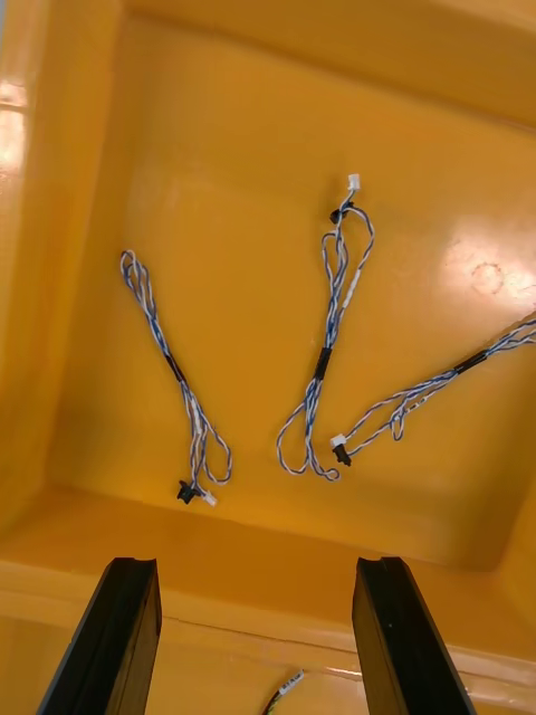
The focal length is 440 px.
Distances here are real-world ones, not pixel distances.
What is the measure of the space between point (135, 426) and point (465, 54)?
0.826ft

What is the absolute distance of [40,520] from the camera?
9.43 inches

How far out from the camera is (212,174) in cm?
23.6

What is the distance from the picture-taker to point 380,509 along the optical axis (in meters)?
0.281

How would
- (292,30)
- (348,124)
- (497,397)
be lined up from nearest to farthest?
1. (292,30)
2. (348,124)
3. (497,397)

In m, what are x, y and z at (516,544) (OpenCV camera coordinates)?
(0.169, 0.123, 0.286)

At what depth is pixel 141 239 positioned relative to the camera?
0.241m

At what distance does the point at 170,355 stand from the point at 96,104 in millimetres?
134

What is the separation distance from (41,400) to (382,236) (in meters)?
0.210

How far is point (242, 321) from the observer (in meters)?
0.252

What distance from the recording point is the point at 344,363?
0.852 ft

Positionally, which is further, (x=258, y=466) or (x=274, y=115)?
(x=258, y=466)

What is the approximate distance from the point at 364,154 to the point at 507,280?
0.363ft

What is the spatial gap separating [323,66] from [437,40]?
0.058 m

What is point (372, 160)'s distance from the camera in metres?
0.238

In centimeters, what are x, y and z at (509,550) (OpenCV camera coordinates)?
(16.7, 12.8, 28.9)

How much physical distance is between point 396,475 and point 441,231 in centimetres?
14.9

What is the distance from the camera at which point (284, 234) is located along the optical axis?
0.799 ft

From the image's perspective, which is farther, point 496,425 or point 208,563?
point 496,425

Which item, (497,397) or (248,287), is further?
(497,397)

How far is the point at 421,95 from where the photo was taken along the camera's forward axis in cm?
23.2

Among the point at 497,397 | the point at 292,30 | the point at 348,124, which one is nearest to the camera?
the point at 292,30

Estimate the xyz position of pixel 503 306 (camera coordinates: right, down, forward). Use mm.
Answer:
(144, -30, 257)
